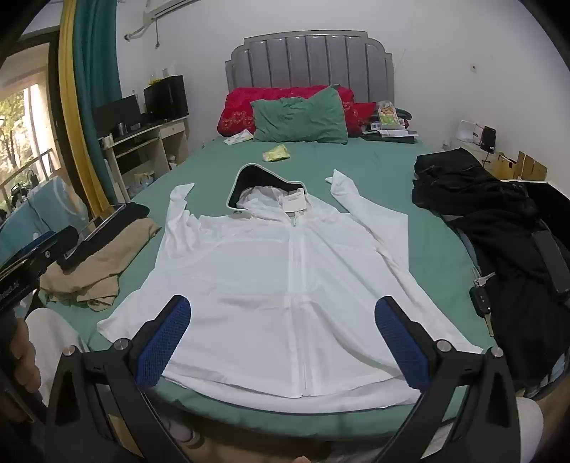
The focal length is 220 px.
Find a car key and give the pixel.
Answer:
(481, 299)

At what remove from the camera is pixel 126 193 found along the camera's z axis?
1370 millimetres

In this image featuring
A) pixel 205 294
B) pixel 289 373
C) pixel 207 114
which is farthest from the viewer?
pixel 207 114

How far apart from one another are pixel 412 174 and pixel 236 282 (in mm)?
733

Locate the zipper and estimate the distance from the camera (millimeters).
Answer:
[296,285], 353 millimeters

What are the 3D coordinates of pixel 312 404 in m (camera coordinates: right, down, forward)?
(0.033, 0.195, 0.195)

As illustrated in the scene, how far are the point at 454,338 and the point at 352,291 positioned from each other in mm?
188

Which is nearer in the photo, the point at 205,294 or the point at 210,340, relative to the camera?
the point at 210,340

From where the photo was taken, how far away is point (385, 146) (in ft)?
3.329

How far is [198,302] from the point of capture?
33.3 centimetres

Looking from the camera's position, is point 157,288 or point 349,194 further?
point 349,194

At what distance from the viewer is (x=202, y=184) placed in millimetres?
788

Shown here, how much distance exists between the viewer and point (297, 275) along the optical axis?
1.216 ft

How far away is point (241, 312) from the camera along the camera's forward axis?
314 millimetres

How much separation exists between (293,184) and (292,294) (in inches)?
13.39

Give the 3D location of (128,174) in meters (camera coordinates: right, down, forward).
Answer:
(-1.343, -0.530, 1.498)

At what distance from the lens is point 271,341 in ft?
0.892

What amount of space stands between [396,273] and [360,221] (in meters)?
0.167

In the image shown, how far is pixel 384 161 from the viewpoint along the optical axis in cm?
82.5
